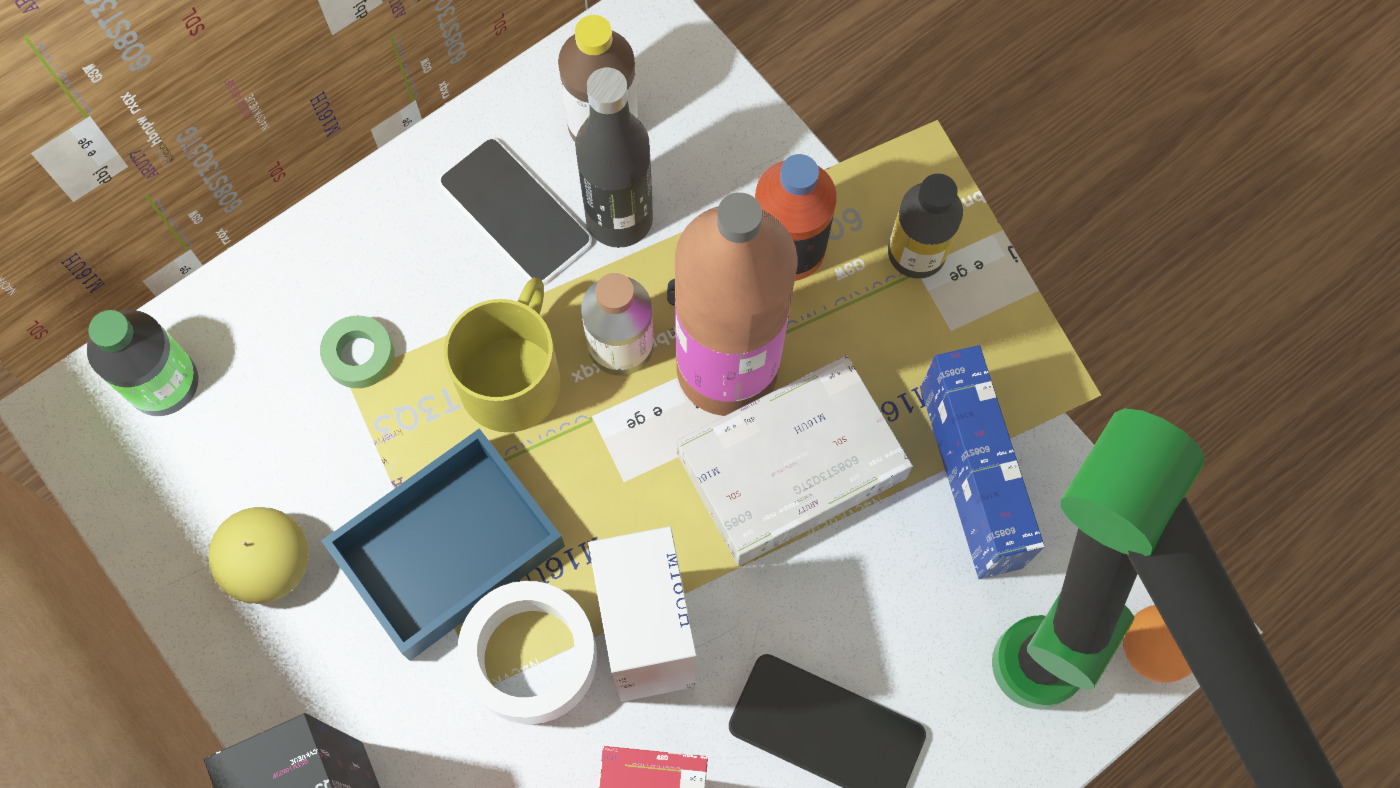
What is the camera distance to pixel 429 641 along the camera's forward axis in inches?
48.25

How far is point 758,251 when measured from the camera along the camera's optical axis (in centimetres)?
104.9

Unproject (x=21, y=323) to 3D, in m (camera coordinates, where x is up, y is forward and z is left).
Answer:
(0.070, 1.515, 0.671)

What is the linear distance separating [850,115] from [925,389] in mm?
1199

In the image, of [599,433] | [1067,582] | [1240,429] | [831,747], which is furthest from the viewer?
[1240,429]

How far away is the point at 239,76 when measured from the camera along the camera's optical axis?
4.693 feet

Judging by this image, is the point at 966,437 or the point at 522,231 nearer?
the point at 966,437

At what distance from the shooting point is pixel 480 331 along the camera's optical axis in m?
1.287

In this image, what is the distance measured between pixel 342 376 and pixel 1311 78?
1.783 meters

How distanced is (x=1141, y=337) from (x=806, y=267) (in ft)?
3.711

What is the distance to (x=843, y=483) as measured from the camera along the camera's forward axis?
124.1 cm

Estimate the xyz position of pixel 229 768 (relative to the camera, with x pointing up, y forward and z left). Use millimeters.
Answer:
(-249, 1019, 313)

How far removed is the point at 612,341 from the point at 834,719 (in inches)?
13.77

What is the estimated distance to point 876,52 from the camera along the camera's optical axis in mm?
2446

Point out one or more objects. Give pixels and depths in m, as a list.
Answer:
- box (644, 613): 1.083 m

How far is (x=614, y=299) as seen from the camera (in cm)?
120.4

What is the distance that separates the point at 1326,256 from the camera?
2342mm
